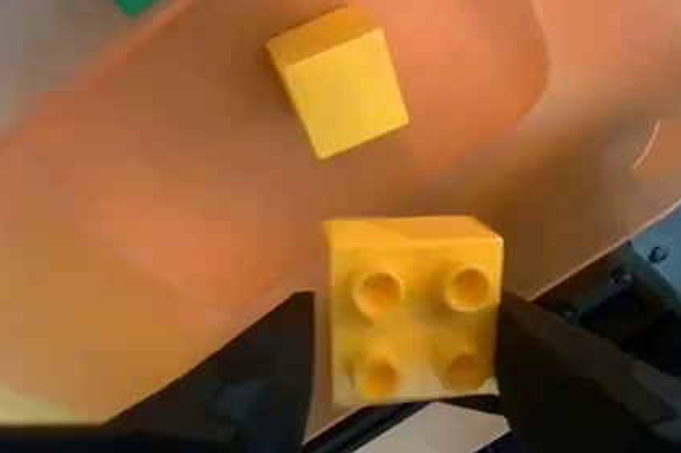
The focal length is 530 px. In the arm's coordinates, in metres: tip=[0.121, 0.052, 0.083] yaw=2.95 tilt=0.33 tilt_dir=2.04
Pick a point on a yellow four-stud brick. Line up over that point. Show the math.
Yellow four-stud brick: at (413, 312)
Spot straight below the gripper: (414, 318)
Error right in the picture ≈ -0.003 m
Error up in the picture ≈ 0.012 m
Picture right, in the arm's axes = (cos(yaw), sin(yaw)) = (cos(2.95), sin(2.95)) = (-0.982, 0.190)
Picture up, in the arm's axes = (-sin(yaw), cos(yaw)) = (-0.190, -0.982)
Move = error right × picture right + error up × picture up = -0.003 × (-0.982, 0.190) + 0.012 × (-0.190, -0.982) = (0.001, -0.012) m
Target = tip + move = (0.121, 0.052) + (0.001, -0.012) = (0.122, 0.040) m
Length of the move = √(0.001² + (-0.012)²) = 0.012 m
Lined up already (within 0.02 m)? 0.012 < 0.02, so yes
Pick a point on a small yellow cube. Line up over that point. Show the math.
Small yellow cube: at (335, 81)
Spot straight below the gripper: (414, 318)
Error right in the picture ≈ -0.005 m
Error up in the picture ≈ 0.027 m
Picture right, in the arm's axes = (cos(yaw), sin(yaw)) = (cos(2.95), sin(2.95)) = (-0.982, 0.190)
Picture up, in the arm's axes = (-sin(yaw), cos(yaw)) = (-0.190, -0.982)
Move = error right × picture right + error up × picture up = -0.005 × (-0.982, 0.190) + 0.027 × (-0.190, -0.982) = (0.000, -0.027) m
Target = tip + move = (0.121, 0.052) + (0.000, -0.027) = (0.121, 0.025) m
Length of the move = √(0.000² + (-0.027)²) = 0.027 m
Lined up already (within 0.02 m)? 0.027 ≥ 0.02, so no
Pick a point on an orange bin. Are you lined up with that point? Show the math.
Orange bin: at (85, 244)
Spot straight below the gripper: (414, 318)
Error right in the picture ≈ -0.094 m
Error up in the picture ≈ -0.037 m (measured in the arm's xy plane; from this camera angle, the point appears above the landing spot)
Picture right, in the arm's axes = (cos(yaw), sin(yaw)) = (cos(2.95), sin(2.95)) = (-0.982, 0.190)
Picture up, in the arm's axes = (-sin(yaw), cos(yaw)) = (-0.190, -0.982)
Move = error right × picture right + error up × picture up = -0.094 × (-0.982, 0.190) + (-0.037) × (-0.190, -0.982) = (0.099, 0.018) m
Target = tip + move = (0.121, 0.052) + (0.099, 0.018) = (0.220, 0.070) m
Length of the move = √(0.099² + 0.018²) = 0.101 m
Lined up (within 0.02 m)? 0.101 ≥ 0.02, so no
